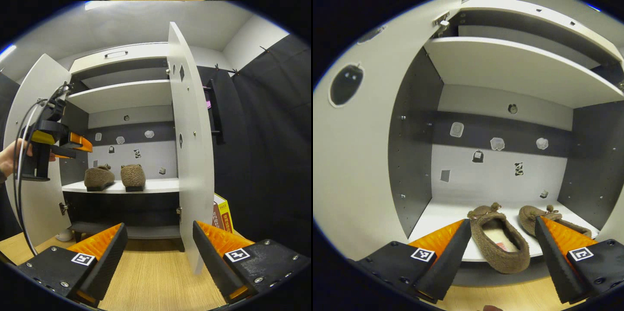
Input: What is the distance between the camera and the point at <413, 174> (cm)?
Output: I'd say 30.4 centimetres.
Input: Out of the point at <467, 60> and the back wall at <494, 173>, which is closer in?
Output: The point at <467, 60>, I think.
Input: Which one is deeper in the image, the point at <444, 81> or the point at <557, 193>?
Output: The point at <557, 193> is further away.
Input: depth from camera for the point at <560, 139>
Give it in cm.
Output: Looks like 41.7 centimetres.
Input: camera distance: the point at <578, 212> less than the point at <578, 83>?
Output: Nope.
Input: I want to know how far the point at <578, 212> is from the back wall at <494, 173>. Give it in cm.
Output: 35.7 centimetres
